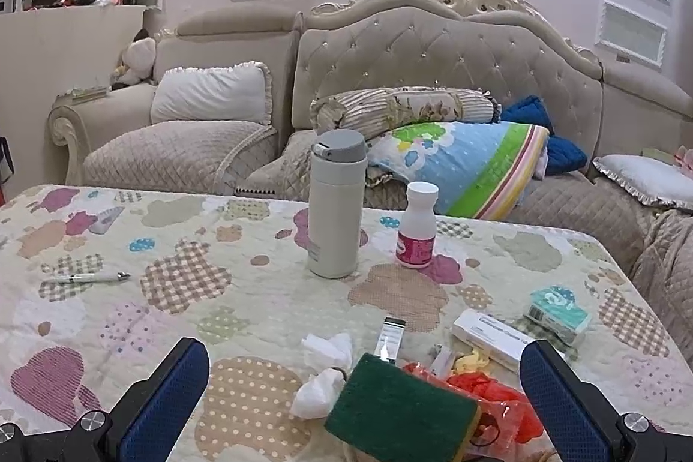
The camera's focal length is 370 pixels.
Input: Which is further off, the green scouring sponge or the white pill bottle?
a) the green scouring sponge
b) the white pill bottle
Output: b) the white pill bottle
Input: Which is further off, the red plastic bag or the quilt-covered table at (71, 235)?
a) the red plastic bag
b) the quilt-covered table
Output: b) the quilt-covered table
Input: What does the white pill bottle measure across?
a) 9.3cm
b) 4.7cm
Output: b) 4.7cm
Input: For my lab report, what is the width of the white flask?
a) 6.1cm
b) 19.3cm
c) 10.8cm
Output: a) 6.1cm
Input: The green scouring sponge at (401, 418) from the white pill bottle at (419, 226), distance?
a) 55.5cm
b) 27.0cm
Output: b) 27.0cm
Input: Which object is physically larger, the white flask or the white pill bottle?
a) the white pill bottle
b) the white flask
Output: b) the white flask
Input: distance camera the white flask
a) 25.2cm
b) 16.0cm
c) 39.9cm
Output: c) 39.9cm
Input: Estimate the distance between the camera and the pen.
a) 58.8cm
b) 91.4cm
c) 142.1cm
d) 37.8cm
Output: d) 37.8cm
